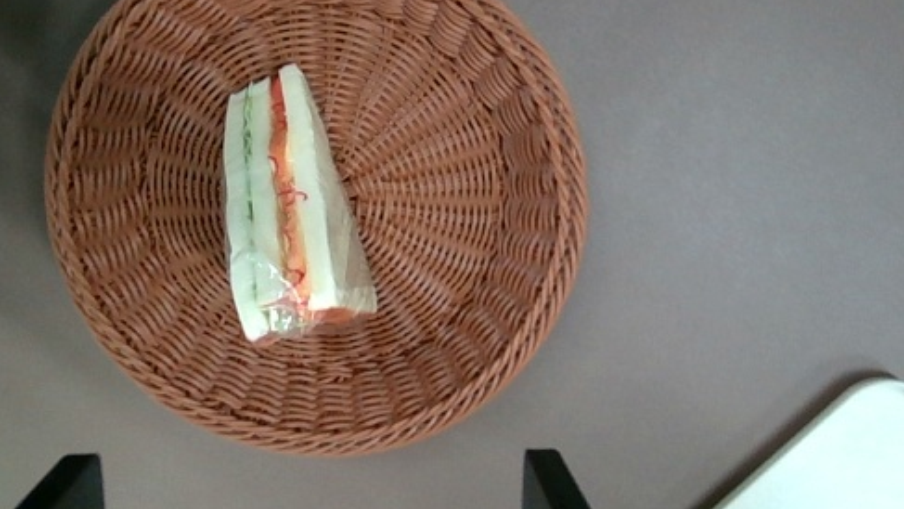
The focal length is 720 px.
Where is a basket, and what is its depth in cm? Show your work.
Pixel: (446, 123)
Endpoints: (49, 136), (581, 242)
Apparent span = √((581 - 49)² + (242 - 136)²) = 542 px
Physical span ≈ 28.9 cm
Depth = focal length · physical span / apparent span = 720 · 28.9 / 542 = 38.4 cm
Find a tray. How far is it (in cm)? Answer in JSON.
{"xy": [867, 496], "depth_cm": 47.9}
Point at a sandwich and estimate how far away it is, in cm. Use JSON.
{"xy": [290, 210], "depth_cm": 34.4}
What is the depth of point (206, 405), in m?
0.420
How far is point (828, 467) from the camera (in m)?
0.475
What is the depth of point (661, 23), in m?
0.415
